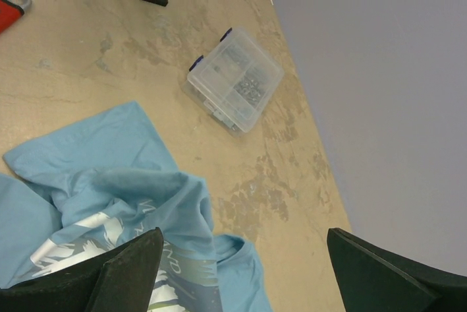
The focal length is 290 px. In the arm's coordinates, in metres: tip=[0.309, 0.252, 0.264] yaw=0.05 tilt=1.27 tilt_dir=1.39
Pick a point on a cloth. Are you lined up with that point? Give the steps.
Cloth: pixel (105, 189)
Going straight down, the gripper lands at: (116, 273)
Gap right in the image: about -0.037 m
Gap up in the image: about 0.080 m
Image right, in the arm's axes = (cos(yaw), sin(yaw)) = (cos(0.05), sin(0.05)) = (0.999, 0.050)
Image up, in the arm's axes = (-sin(yaw), cos(yaw)) = (-0.050, 0.999)
Move = gap right * image right + gap up * image up = -0.037 * (0.999, 0.050) + 0.080 * (-0.050, 0.999) = (-0.041, 0.078) m
New position = tip + move = (0.309, 0.252) + (-0.041, 0.078) = (0.268, 0.330) m
Distance to move = sqrt((-0.041)^2 + 0.078^2) = 0.088 m
Lined up (within 0.02 m)? 0.088 >= 0.02, so no
